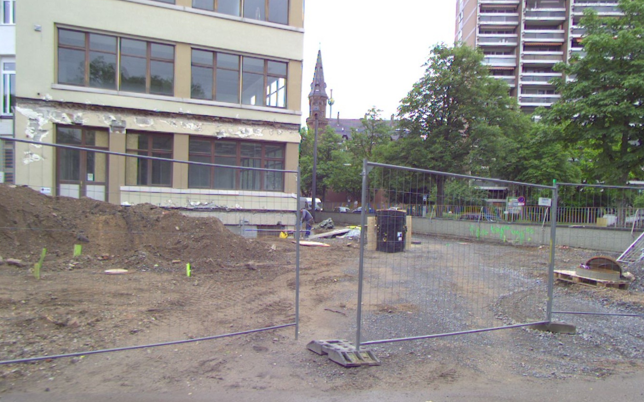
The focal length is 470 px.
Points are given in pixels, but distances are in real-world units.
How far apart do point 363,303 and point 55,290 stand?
4.77 meters

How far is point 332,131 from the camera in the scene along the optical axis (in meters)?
52.0

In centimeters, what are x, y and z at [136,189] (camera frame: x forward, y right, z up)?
(2192, -879, 55)

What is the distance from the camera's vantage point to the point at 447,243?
19.6m

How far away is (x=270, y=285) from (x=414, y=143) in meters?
25.4

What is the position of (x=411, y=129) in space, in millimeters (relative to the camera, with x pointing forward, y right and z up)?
(34163, 6341, 4865)

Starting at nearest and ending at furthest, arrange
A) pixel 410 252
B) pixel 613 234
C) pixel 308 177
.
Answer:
pixel 410 252 → pixel 613 234 → pixel 308 177

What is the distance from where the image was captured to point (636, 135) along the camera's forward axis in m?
21.7

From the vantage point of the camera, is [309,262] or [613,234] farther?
[613,234]

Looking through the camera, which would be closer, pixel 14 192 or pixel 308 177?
pixel 14 192

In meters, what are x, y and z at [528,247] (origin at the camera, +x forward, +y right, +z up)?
(18.18, 7.81, -1.71)

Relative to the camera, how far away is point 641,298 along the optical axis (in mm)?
8301

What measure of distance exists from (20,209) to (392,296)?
9.28m

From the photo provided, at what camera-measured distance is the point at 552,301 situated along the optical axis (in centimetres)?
834

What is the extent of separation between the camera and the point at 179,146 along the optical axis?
2279 centimetres

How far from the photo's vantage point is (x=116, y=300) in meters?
6.71

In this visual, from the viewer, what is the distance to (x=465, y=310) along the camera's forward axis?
7572 millimetres

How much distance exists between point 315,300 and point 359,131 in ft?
123

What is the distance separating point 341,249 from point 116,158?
1240 centimetres

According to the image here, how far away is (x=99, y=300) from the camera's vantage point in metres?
6.63

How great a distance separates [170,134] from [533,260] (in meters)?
16.9

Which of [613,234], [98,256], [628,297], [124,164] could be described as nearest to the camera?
[628,297]

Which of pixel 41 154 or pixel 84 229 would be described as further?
pixel 41 154
